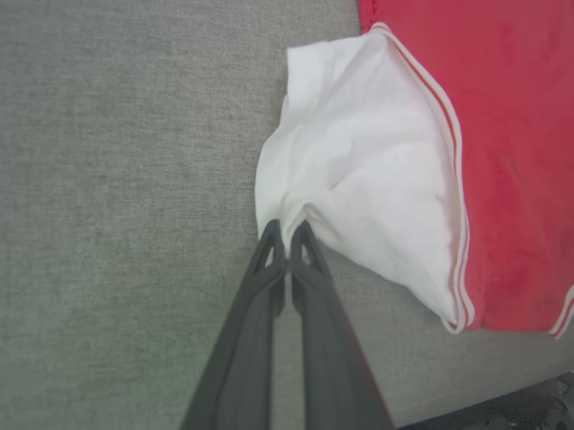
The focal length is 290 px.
less depth (point (202, 140) vs point (546, 62)): Point (202, 140)
point (480, 161) or point (42, 364) farther away: Point (480, 161)
range point (546, 62) to point (99, 190): 30.6 cm
measured depth of point (269, 131): 14.0 cm
point-to-point distance point (480, 161)–point (42, 364): 23.1 cm
